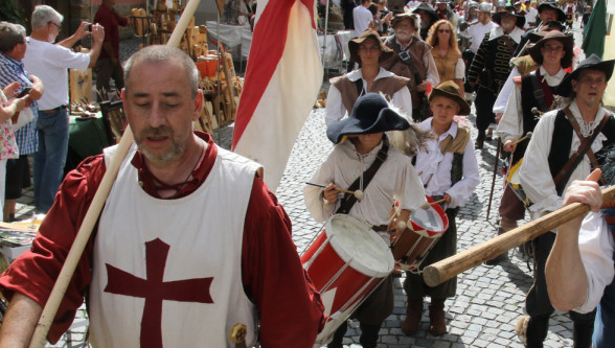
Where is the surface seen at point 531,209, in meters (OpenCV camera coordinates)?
(1.54, 0.24, 5.17)

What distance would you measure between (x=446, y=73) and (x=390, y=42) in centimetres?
105

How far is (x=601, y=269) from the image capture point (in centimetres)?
260

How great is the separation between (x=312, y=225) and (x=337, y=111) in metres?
1.23

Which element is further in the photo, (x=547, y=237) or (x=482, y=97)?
(x=482, y=97)

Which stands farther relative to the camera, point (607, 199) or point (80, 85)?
point (80, 85)

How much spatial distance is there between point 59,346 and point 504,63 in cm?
734

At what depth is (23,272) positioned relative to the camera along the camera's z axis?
8.65 feet

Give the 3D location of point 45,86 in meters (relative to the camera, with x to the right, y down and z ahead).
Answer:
(-2.32, -0.78, 7.52)

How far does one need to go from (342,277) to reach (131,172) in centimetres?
164

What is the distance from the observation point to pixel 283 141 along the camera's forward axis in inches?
139

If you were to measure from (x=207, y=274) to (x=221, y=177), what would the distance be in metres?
0.33

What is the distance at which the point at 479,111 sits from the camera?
1104 centimetres

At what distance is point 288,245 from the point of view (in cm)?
271

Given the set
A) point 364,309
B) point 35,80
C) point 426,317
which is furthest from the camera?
point 35,80

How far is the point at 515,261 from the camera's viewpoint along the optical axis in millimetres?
6984

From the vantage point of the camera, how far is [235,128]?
3616mm

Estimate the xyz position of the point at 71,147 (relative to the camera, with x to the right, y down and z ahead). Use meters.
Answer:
(-2.29, -0.25, 8.15)

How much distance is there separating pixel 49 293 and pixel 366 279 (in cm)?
190

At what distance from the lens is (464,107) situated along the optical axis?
19.7ft

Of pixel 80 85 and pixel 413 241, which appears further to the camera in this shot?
pixel 80 85

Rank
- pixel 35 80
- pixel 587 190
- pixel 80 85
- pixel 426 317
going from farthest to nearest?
pixel 80 85, pixel 35 80, pixel 426 317, pixel 587 190

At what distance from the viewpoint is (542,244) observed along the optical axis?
5.00 m
